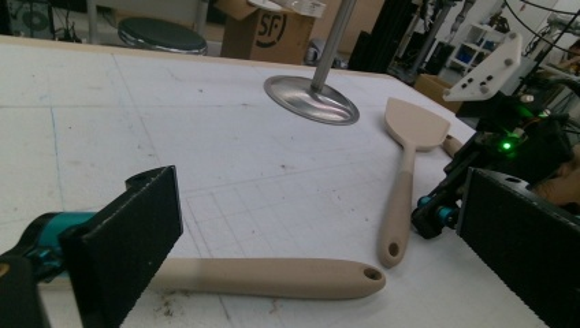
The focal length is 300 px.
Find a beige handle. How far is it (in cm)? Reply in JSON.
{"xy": [297, 278], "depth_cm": 17.1}
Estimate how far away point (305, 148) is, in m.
0.32
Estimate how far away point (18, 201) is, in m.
0.17
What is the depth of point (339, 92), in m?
0.48
